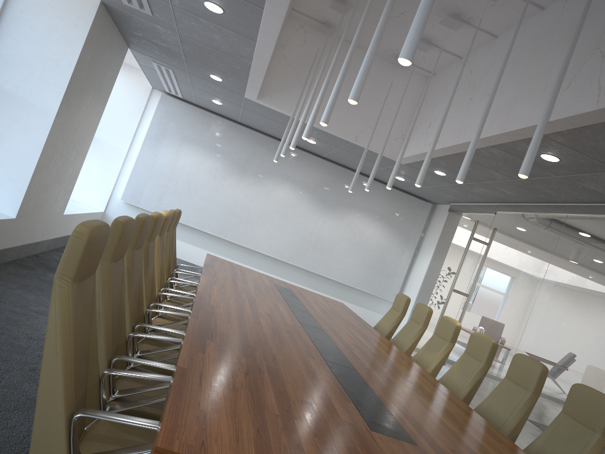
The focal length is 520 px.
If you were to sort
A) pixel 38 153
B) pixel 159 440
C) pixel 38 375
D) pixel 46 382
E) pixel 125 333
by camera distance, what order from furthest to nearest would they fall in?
pixel 38 153 > pixel 38 375 > pixel 125 333 > pixel 46 382 > pixel 159 440

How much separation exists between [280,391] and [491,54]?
18.7 feet

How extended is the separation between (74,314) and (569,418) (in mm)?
3506

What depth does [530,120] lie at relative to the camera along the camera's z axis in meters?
5.18

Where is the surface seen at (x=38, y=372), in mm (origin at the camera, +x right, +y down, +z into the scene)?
(-1997, 1098, 3966)

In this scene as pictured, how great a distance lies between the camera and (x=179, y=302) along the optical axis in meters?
6.09

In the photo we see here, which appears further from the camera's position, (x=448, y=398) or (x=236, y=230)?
(x=236, y=230)

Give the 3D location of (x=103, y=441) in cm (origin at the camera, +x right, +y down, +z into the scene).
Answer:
(-95, 102, 249)

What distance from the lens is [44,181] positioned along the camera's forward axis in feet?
22.9

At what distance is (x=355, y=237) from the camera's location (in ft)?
39.6

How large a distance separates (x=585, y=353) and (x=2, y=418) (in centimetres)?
612

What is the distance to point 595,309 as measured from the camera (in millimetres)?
6439

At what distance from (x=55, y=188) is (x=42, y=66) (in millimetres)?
1839

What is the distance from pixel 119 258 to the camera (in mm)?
3172

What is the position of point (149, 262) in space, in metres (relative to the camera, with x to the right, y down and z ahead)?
(-1.37, 0.32, 4.69)

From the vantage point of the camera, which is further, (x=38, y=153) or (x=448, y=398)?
(x=38, y=153)

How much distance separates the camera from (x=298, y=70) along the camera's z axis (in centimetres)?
872

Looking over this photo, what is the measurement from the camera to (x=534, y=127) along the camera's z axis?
5.15 meters

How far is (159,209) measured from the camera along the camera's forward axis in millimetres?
11381

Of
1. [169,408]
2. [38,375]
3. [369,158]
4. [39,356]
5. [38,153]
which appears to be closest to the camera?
[169,408]

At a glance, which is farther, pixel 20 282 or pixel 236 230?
pixel 236 230

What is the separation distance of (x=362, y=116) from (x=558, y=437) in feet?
20.3

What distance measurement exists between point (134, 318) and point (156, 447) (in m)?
2.25
